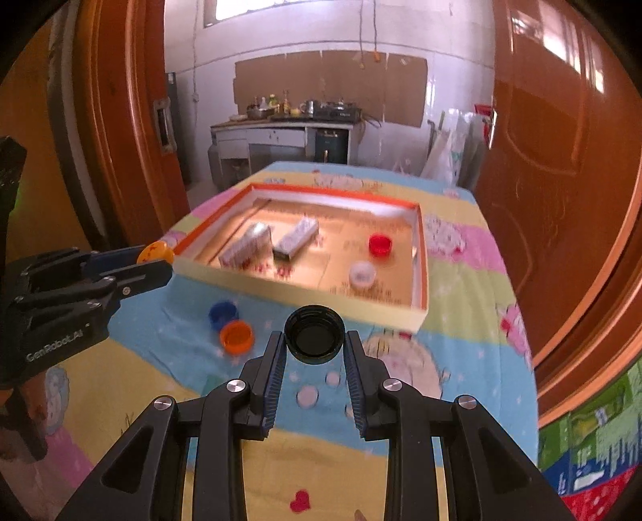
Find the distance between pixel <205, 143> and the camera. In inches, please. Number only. 91.3
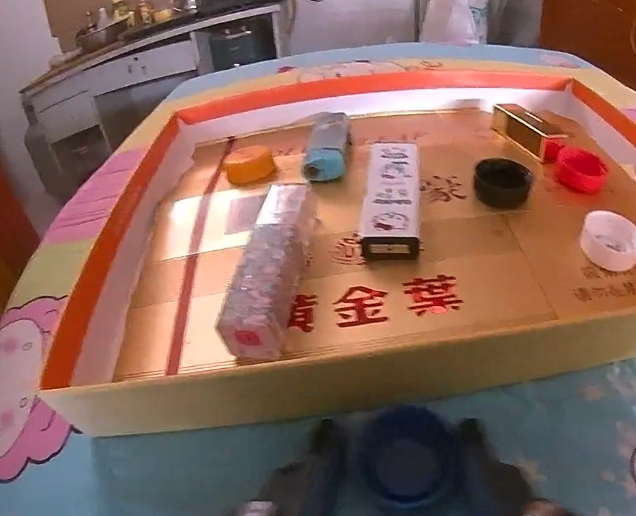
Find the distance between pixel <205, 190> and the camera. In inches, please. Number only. 9.3
